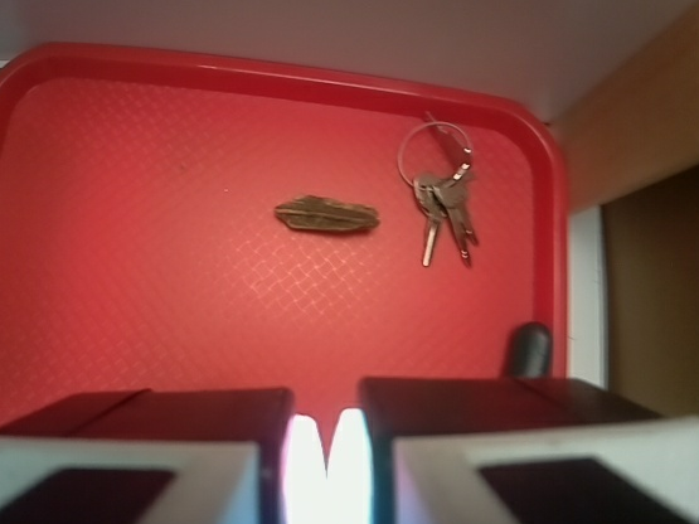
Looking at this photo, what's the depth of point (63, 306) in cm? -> I'd say 24 cm.
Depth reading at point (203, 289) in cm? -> Depth: 26 cm.
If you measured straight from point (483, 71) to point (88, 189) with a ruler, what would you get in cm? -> Approximately 28 cm.
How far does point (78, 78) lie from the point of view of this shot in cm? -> It's 27 cm away.
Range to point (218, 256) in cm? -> The camera is 27 cm from point (218, 256).
